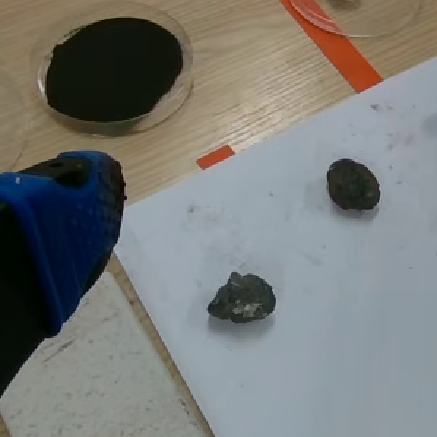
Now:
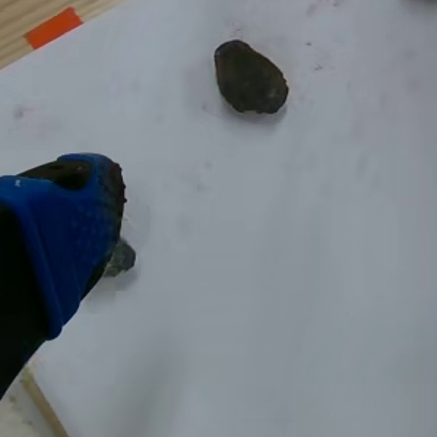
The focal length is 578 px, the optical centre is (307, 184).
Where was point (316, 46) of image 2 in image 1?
[396, 169]
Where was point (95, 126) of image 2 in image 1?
[243, 218]
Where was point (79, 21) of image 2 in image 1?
[233, 152]
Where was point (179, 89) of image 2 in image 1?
[301, 196]
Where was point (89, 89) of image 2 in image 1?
[240, 195]
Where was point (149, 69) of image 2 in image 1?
[281, 182]
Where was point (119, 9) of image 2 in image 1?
[260, 145]
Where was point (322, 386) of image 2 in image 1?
[420, 417]
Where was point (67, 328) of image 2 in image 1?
[220, 360]
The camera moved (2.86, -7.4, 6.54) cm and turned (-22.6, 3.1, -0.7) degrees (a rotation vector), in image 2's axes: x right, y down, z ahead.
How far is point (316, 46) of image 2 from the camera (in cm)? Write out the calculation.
In image 1: (396, 169)
Lens distortion: small
With the camera's turn undone = (396, 169) rotated by (22.6, -3.1, 0.7) degrees = (372, -72)
Disparity in y = -72 - 46 = -118 px
Pixels from centre = -72 - 184 = -256 px
Depth = (focal length × move down - pixels from centre × move ahead) / disparity = (578 × (-7.4) - (-256) × 6.54) / (-118) = (-4277.2 - (-1674.24)) / (-118) = -2602.96 / (-118) = 22.1 cm
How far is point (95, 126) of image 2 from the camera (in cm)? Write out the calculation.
In image 1: (243, 218)
Lens distortion: small
With the camera's turn undone = (243, 218) rotated by (22.6, -3.1, 0.7) degrees = (207, -19)
Disparity in y = -19 - 126 = -145 px
Pixels from centre = -19 - 184 = -203 px
Depth = (focal length × move down - pixels from centre × move ahead) / disparity = (578 × (-7.4) - (-203) × 6.54) / (-145) = (-4277.2 - (-1327.62)) / (-145) = -2949.58 / (-145) = 20.3 cm
